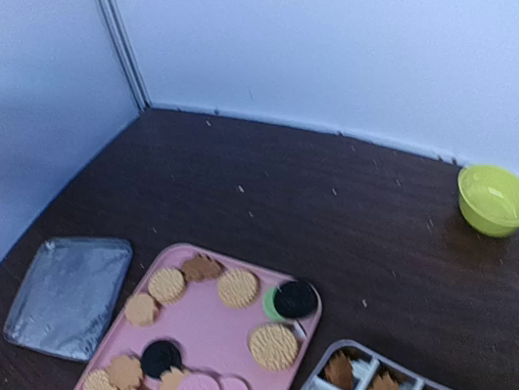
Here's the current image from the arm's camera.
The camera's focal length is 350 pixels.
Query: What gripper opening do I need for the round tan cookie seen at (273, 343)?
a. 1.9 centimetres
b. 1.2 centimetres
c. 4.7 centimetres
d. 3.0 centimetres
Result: c
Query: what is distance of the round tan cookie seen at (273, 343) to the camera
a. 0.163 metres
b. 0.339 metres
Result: b
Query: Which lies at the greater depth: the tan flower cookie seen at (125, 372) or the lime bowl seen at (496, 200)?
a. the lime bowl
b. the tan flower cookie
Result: a
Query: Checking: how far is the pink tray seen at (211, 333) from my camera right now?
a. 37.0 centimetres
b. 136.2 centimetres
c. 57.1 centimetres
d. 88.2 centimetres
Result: a
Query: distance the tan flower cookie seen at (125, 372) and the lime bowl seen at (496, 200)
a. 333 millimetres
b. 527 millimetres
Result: b
